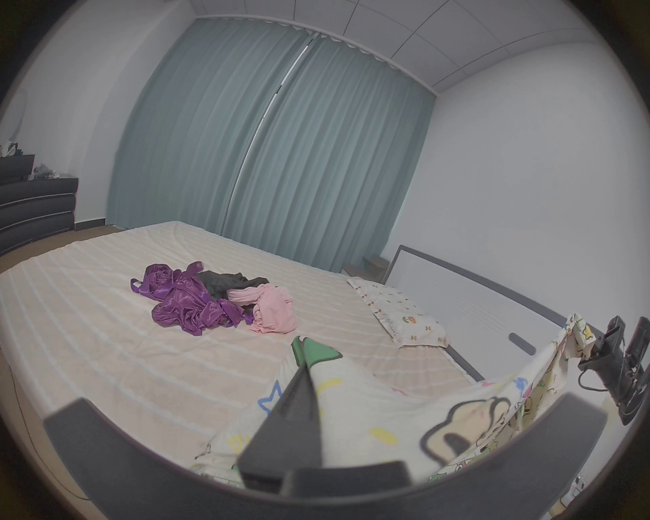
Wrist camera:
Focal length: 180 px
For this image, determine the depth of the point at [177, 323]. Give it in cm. approx. 37.9 cm
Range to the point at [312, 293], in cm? approx. 96.3 cm
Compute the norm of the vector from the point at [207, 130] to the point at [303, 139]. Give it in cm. approx. 93.6 cm
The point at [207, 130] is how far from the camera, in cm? approx. 122.1 cm
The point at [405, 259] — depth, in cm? approx. 146.3 cm
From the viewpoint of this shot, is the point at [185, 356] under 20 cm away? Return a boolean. false
